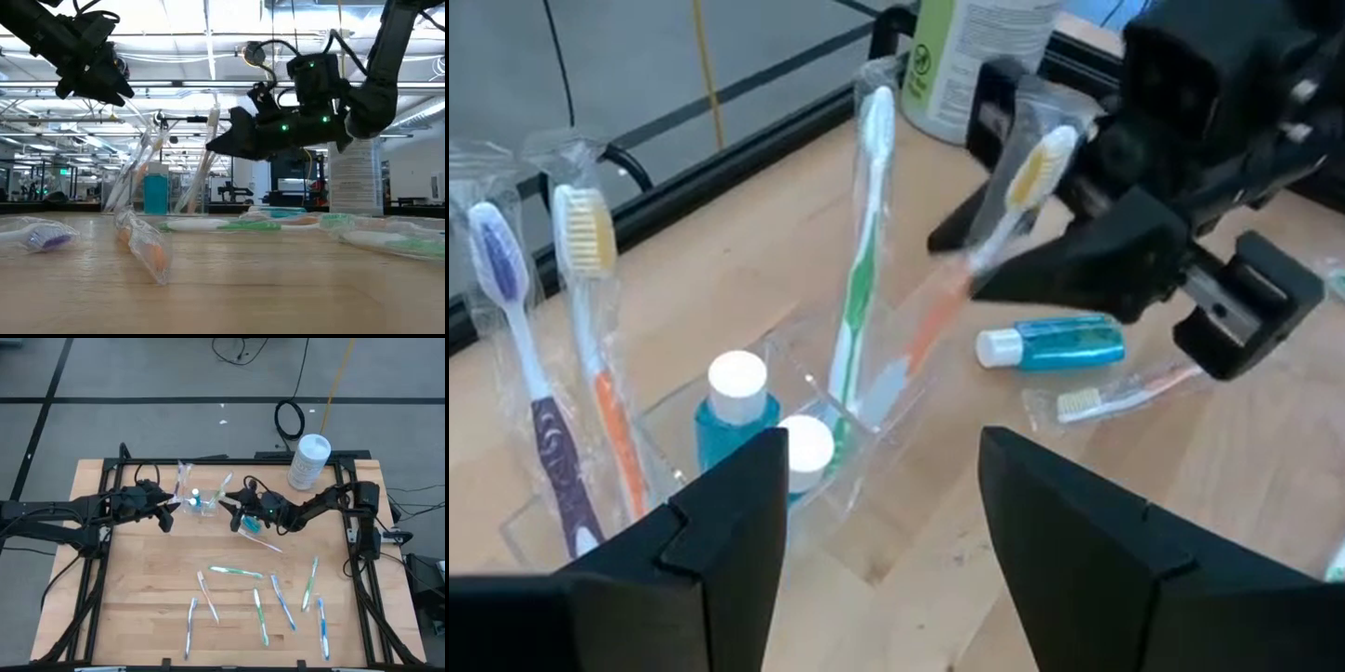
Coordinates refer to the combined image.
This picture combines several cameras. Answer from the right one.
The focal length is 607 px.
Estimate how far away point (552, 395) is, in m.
0.180
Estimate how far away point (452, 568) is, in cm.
26.4
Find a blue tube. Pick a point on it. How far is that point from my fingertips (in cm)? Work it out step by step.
Where the fingertips would meet: at (881, 448), depth ≈ 11.0 cm
Blue tube: at (1056, 344), depth ≈ 36.2 cm
Ahead = object depth - fingertip depth = 36.2 - 11.0 = 25.2 cm
Right of the fingertips ≈ 12.8 cm
Down from the fingertips ≈ -1.8 cm
Distance = √(ahead² + right² + down²) = √(25.2² + 12.8² + (-1.8)²) = 28.3 cm
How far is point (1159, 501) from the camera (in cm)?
32.4
